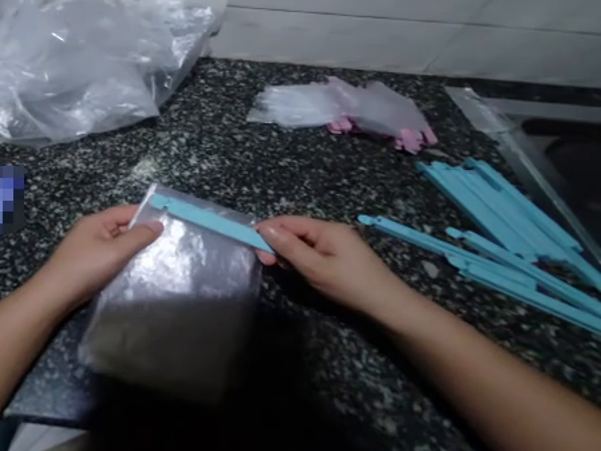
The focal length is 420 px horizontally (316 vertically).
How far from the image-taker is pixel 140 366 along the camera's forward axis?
0.320 metres

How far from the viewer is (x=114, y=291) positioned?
1.029ft

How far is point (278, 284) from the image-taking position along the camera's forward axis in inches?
16.70

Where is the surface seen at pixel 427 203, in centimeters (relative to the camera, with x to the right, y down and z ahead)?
(12.8, -3.7, 54.9)

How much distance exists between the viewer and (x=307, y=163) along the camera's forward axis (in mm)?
530

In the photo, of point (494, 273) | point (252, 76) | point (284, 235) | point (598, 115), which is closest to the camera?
point (284, 235)

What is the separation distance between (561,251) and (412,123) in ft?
0.712

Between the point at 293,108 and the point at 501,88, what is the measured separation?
36.4cm

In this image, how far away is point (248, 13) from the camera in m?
0.545

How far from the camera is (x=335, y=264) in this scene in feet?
1.094

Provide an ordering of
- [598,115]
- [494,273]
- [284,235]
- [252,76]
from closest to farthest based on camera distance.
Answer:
1. [284,235]
2. [494,273]
3. [252,76]
4. [598,115]

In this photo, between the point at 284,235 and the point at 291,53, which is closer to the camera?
the point at 284,235

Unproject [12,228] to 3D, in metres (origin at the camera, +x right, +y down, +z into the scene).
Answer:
(-0.266, 0.016, 0.357)

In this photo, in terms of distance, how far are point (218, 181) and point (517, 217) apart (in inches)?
12.01

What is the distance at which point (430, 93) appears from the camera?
27.24 inches

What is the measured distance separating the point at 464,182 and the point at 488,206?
0.128ft

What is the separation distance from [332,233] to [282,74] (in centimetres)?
41.4

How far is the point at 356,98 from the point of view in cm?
54.7

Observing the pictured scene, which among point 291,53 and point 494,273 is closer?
point 494,273

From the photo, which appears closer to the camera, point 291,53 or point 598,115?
point 291,53

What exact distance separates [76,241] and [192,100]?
13.63 inches

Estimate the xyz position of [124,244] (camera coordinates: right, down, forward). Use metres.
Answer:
(-0.120, 0.023, 0.294)

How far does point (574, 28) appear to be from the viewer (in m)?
0.663
